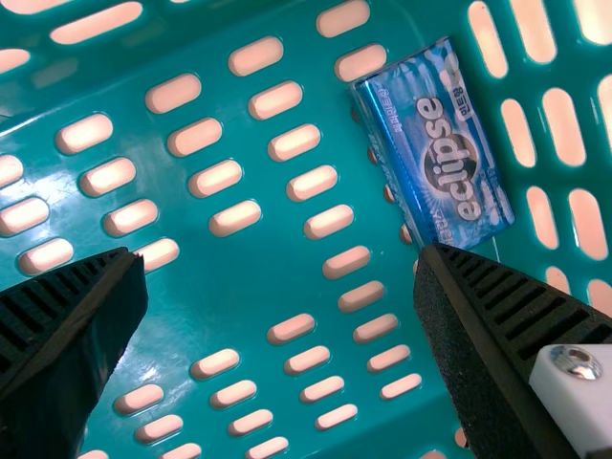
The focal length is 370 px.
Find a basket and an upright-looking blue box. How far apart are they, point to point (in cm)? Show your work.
Basket: at (139, 105), depth ≈ 14.5 cm
Upright-looking blue box: at (426, 133), depth ≈ 13.9 cm
Gap in the image plane ≈ 11.1 cm
Depth gap = 14.5 - 13.9 = 0.6 cm
Total distance = √(gap in the image plane² + depth gap²) = √(11.1² + 0.6²) = 11.1 cm
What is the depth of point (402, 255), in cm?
17.1
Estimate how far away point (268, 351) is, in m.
0.173
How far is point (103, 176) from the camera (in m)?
0.149
